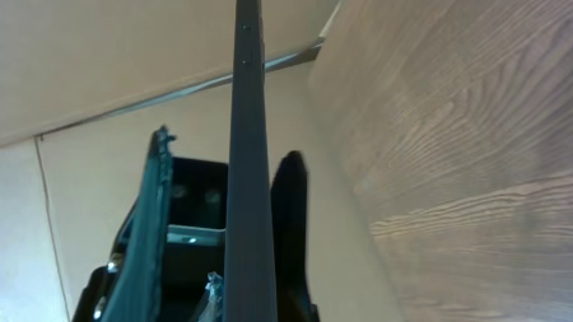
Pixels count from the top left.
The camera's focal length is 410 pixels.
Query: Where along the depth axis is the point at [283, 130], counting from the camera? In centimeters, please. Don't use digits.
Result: One hundred two centimetres
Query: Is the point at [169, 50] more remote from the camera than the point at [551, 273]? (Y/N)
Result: Y
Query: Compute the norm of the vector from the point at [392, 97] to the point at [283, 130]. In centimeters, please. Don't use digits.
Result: Forty centimetres
